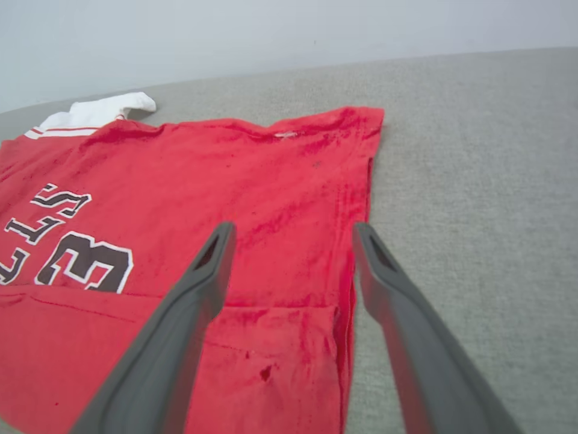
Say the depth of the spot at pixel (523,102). The spot at pixel (523,102) appears at a camera distance of 9.4 inches.
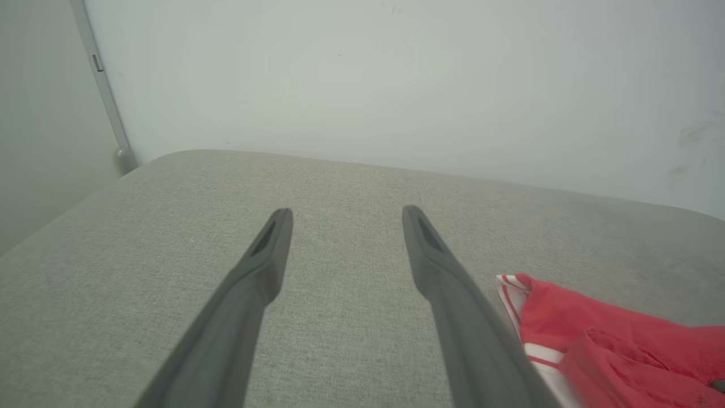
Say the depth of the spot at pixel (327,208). The spot at pixel (327,208) appears at a camera distance of 14.1 inches.
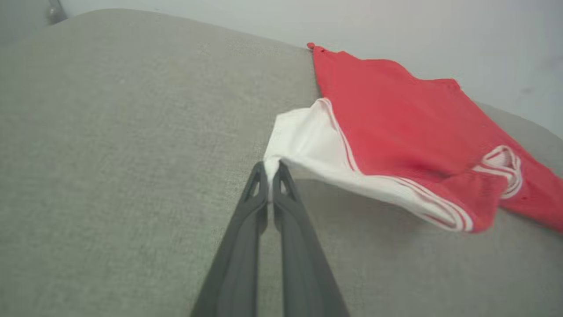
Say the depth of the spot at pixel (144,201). The spot at pixel (144,201) appears at a camera distance of 6.1 inches.
